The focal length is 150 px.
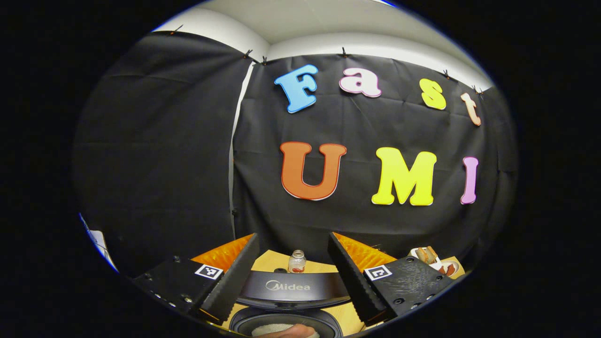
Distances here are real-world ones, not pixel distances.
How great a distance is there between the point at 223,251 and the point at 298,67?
980mm

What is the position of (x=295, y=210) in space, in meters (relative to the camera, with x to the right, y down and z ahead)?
(-0.022, 0.211, 0.678)

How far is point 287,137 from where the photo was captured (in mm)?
709

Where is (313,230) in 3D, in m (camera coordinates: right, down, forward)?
(0.062, 0.316, 0.650)

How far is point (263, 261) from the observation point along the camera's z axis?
22.27 inches

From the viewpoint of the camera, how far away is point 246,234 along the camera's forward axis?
0.770 metres

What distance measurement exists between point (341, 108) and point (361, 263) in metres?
0.708

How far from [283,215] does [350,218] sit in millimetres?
313

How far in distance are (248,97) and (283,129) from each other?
34.9 cm

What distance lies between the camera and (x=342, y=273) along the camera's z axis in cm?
8.9

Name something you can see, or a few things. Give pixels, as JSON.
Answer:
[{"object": "rice cooker", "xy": [286, 300]}]

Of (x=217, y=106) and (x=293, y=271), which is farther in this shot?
(x=217, y=106)

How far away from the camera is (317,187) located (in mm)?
657

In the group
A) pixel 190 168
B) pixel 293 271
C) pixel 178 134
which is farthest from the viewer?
pixel 190 168

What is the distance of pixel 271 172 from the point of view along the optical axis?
0.717m

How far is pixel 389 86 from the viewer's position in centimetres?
55.4

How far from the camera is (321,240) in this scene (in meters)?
0.637

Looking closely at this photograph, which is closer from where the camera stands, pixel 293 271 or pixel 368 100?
pixel 293 271
